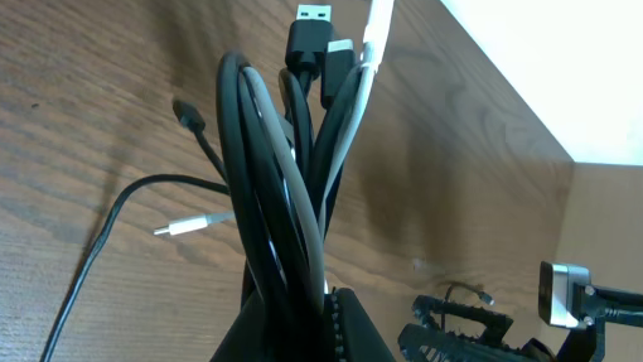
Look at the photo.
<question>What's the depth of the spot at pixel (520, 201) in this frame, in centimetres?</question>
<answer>72.8 centimetres</answer>
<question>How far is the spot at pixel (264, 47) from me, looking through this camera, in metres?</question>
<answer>0.322 metres</answer>
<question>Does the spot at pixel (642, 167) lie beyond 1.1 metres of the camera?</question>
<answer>No</answer>
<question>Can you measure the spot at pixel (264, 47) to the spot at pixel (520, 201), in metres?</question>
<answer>0.582 metres</answer>
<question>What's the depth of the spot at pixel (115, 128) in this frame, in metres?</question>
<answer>0.252 metres</answer>
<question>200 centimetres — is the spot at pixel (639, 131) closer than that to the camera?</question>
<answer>Yes</answer>
